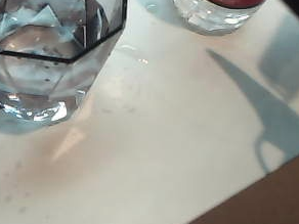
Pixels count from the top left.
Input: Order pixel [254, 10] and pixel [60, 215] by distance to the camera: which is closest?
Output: Pixel [60, 215]
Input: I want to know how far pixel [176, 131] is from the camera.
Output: 12.0 inches
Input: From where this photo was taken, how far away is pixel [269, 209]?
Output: 11.8 inches
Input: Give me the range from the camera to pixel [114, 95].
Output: 11.9 inches
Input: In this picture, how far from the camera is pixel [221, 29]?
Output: 13.2 inches
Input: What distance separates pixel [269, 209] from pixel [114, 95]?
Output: 4.7 inches
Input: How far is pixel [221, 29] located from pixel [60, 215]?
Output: 6.7 inches
